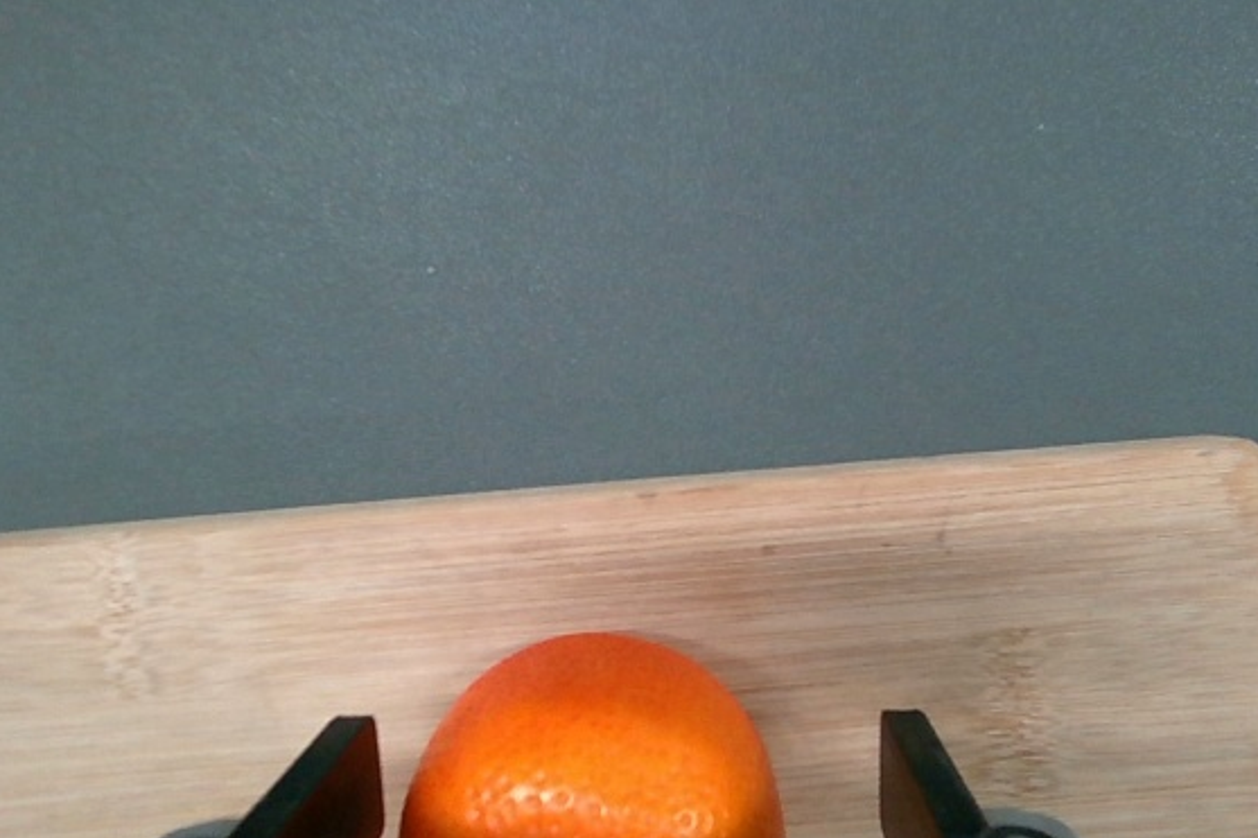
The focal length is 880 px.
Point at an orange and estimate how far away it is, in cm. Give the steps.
Pixel: (595, 814)
Endpoints: (407, 802), (778, 802)
Apparent span = 778 - 407 = 371 px
True span ~ 6.1 cm
Distance from the camera = focal length * true span / apparent span = 880 * 6.1 / 371 = 14.5 cm
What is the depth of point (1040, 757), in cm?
18.9
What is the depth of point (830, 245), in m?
0.19
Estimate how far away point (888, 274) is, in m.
0.19
